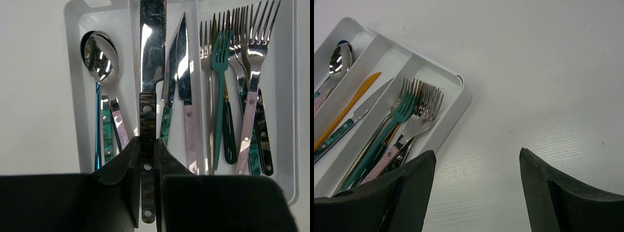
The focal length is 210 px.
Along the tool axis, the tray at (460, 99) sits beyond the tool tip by 12.5 centimeters.
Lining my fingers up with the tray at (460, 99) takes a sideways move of 2.6 centimeters left.
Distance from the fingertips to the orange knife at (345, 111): 29.1 centimeters.
